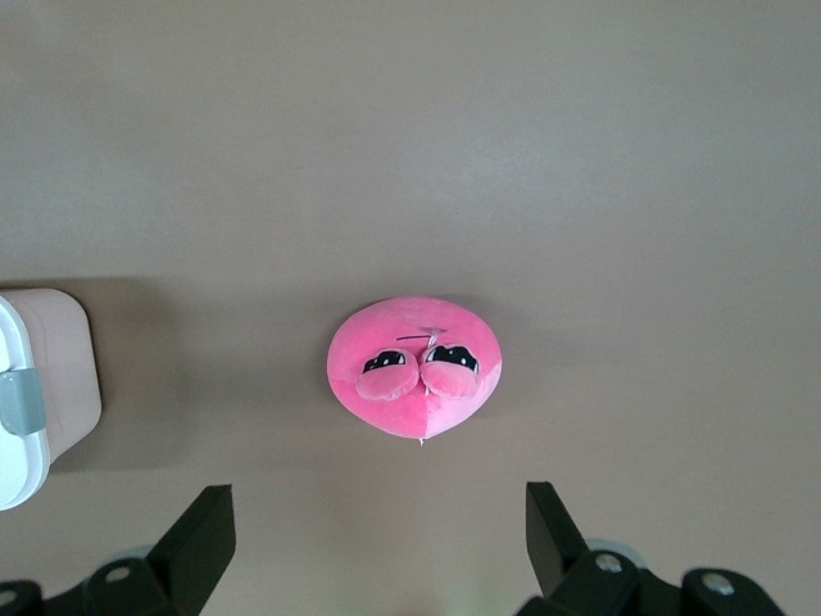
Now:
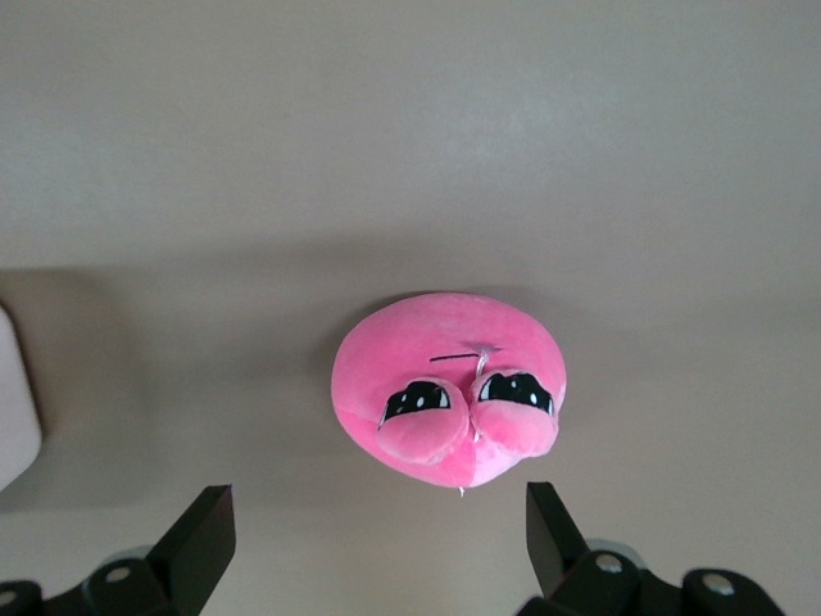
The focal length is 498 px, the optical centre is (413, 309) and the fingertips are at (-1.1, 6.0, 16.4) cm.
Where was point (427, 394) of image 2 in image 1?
[391, 357]
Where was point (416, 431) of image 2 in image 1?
[381, 378]
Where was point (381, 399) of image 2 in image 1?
[360, 366]
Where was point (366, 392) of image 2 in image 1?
[350, 363]
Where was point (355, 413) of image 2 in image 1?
[343, 379]
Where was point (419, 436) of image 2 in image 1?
[383, 381]
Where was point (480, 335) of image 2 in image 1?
[433, 323]
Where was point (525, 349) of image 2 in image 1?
[466, 334]
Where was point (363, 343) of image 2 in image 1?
[351, 330]
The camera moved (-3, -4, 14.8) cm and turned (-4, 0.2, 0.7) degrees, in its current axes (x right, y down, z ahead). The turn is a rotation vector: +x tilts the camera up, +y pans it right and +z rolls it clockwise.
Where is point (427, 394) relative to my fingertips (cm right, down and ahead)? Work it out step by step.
In image 1: (391, 357)
Lens distortion: small
Without the rotation = (391, 357) rotated by (4, -0.2, -0.7) degrees = (390, 322)
Shift in y = 322 - 394 = -72 px
Pixels from centre = 322 - 309 = 13 px
Depth = (focal length × move down - pixels from centre × move ahead) / shift = (498 × (-4) - 13 × 14.8) / (-72) = (-1992 - 192.4) / (-72) = -2184.4 / (-72) = 30.3 cm
Right of the camera = (x - centre x) × depth / focal length = (427 - 413) × 30.3 / 498 = 0.9 cm
Down from the camera = (y - centre y) × depth / focal length = (394 - 309) × 30.3 / 498 = 5.2 cm
Offset = (right, down, depth) - fingertips = (0.9, 5.2, 30.3) - (-1.1, 6.0, 16.4) = (2.0, -0.8, 13.9) cm
Would the fingertips close on that exact spot? no
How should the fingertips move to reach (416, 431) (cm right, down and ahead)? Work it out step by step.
In image 1: (381, 378)
Lens distortion: small
Without the rotation = (381, 378) rotated by (4, -0.2, -0.7) degrees = (380, 343)
Shift in y = 343 - 431 = -88 px
Pixels from centre = 343 - 309 = 34 px
Depth = (focal length × move down - pixels from centre × move ahead) / shift = (498 × (-4) - 34 × 14.8) / (-88) = (-1992 - 503.2) / (-88) = -2495.2 / (-88) = 28.4 cm
Right of the camera = (x - centre x) × depth / focal length = (416 - 413) × 28.4 / 498 = 0.2 cm
Down from the camera = (y - centre y) × depth / focal length = (431 - 309) × 28.4 / 498 = 7.0 cm
Offset = (right, down, depth) - fingertips = (0.2, 7.0, 28.4) - (-1.1, 6.0, 16.4) = (1.3, 1.0, 12.0) cm
Would the fingertips close on that exact spot? no
